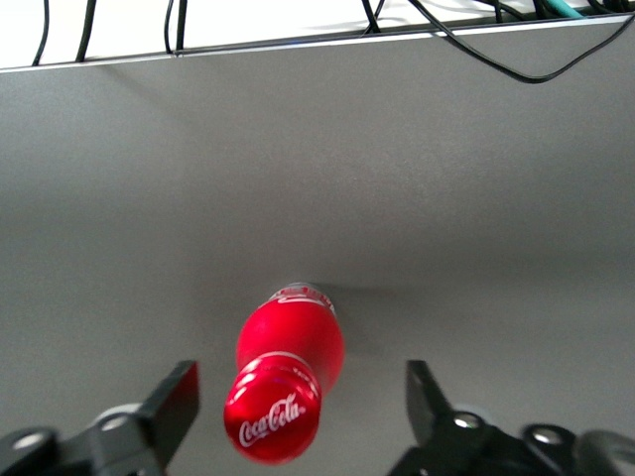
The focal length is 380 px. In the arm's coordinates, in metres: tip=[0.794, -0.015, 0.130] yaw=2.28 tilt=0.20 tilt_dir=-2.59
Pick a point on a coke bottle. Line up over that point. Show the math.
Coke bottle: at (285, 383)
Where the gripper would land: (297, 369)
Gap right in the image ~ -0.001 m
Gap up in the image ~ 0.009 m, after correcting for the viewing angle (in raw pixels, the point is below the landing spot)
Image right, in the arm's axes = (cos(yaw), sin(yaw)) = (cos(2.28), sin(2.28)) = (-0.651, 0.759)
Image up, in the arm's axes = (-sin(yaw), cos(yaw)) = (-0.759, -0.651)
Move = gap right * image right + gap up * image up = -0.001 * (-0.651, 0.759) + 0.009 * (-0.759, -0.651) = (-0.006, -0.007) m
New position = tip + move = (0.794, -0.015) + (-0.006, -0.007) = (0.788, -0.022) m
Length of the move = sqrt((-0.006)**2 + (-0.007)**2) = 0.009 m
Lined up to begin with (within 0.02 m)? 0.009 < 0.02, so yes
